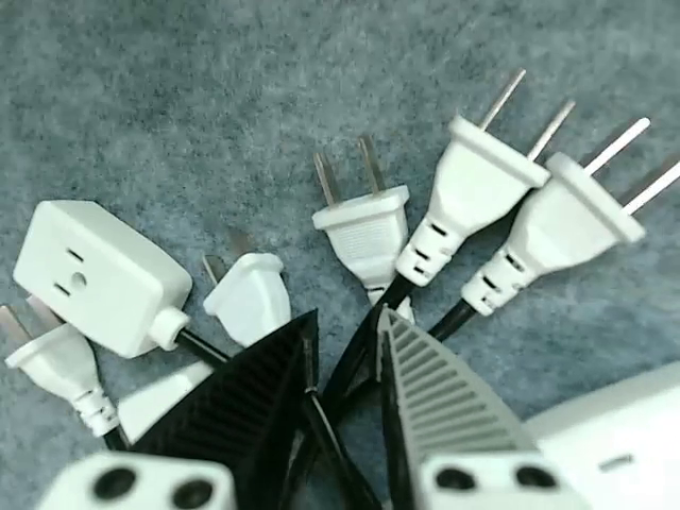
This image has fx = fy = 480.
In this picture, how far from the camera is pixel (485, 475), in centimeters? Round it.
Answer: Somewhere near 7 centimeters.
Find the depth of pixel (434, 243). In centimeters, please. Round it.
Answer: About 12 centimeters from the camera.
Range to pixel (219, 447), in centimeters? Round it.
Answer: Roughly 9 centimeters.
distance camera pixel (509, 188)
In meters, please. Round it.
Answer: I'd say 0.11 meters.
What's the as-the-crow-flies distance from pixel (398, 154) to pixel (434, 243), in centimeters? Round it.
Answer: About 3 centimeters apart.
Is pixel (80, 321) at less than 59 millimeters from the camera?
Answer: No
